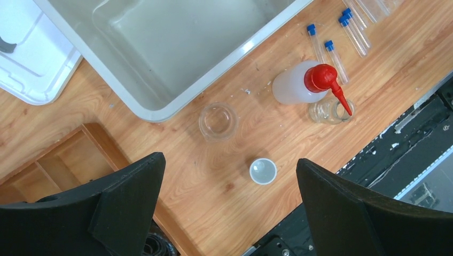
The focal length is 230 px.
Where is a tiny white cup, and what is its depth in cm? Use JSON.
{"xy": [263, 167], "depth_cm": 39.4}
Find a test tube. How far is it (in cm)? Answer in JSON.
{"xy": [330, 49], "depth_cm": 40.9}
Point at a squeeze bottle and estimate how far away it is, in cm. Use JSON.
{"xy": [301, 85], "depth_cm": 30.4}
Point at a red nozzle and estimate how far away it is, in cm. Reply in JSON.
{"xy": [320, 79], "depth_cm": 27.1}
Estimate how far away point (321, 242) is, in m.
0.11
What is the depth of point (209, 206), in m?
0.42
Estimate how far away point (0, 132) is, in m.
0.37
